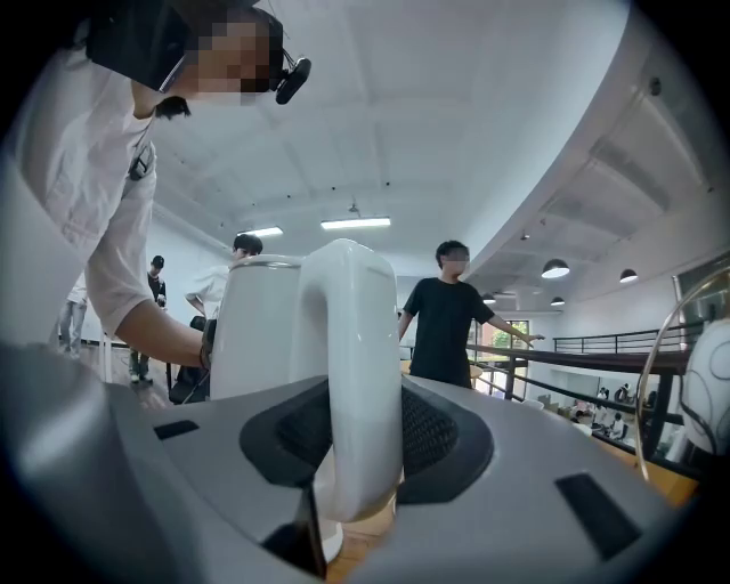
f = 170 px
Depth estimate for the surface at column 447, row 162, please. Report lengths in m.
2.30 m
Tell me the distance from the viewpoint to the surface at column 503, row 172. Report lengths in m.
1.22 m
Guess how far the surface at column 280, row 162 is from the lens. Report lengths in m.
2.52 m
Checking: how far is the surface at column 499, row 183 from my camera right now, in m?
1.35 m
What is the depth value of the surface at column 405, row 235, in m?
3.95 m
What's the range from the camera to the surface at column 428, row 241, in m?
3.80 m
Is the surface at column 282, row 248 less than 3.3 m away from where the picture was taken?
no
